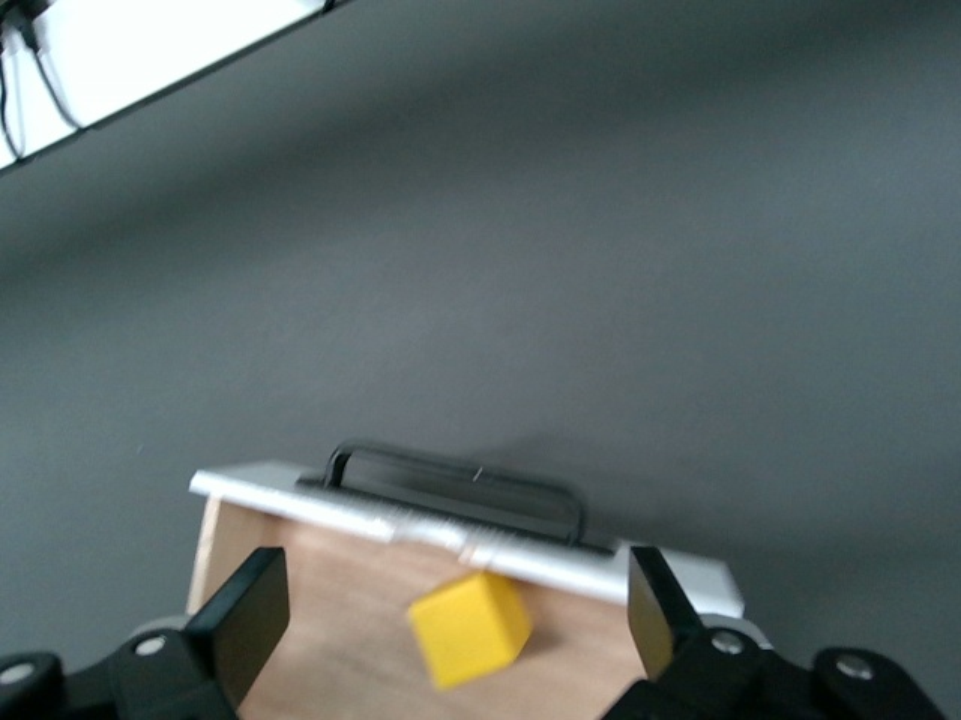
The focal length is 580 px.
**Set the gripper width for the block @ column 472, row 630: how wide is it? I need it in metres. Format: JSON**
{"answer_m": 0.069}

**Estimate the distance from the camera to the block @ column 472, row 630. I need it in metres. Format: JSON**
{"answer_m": 0.334}

